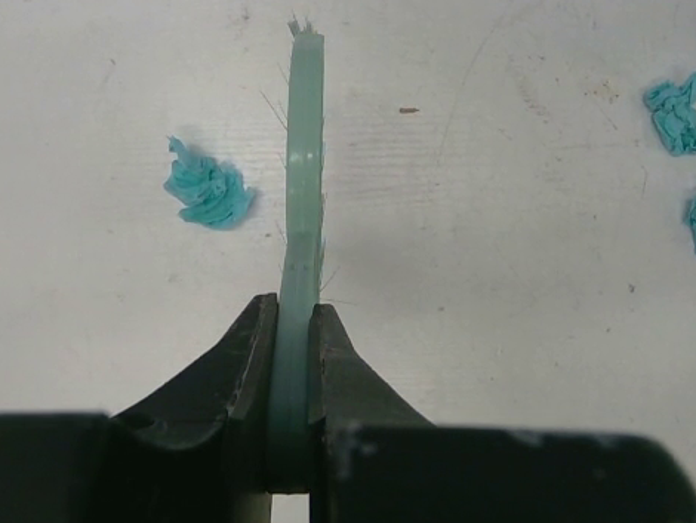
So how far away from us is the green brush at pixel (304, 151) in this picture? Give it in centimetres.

16.8 cm.

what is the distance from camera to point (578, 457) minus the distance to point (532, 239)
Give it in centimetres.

-35.1 cm.

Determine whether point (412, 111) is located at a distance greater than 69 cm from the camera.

Nope.

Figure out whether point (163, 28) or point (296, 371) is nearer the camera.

Point (296, 371).

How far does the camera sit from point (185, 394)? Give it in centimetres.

8.2 cm.

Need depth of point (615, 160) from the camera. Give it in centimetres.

37.9 cm.

